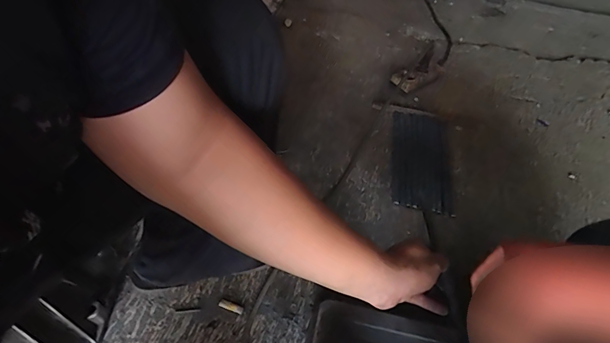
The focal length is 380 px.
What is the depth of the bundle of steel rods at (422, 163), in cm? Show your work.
Edge pixels: (422, 114), (422, 211)
True span ≈ 21.3 cm
Apparent span = 211 - 114 = 97 px
Depth = focal length × true span / apparent span = 380 × 21.3 / 97 = 83.4 cm
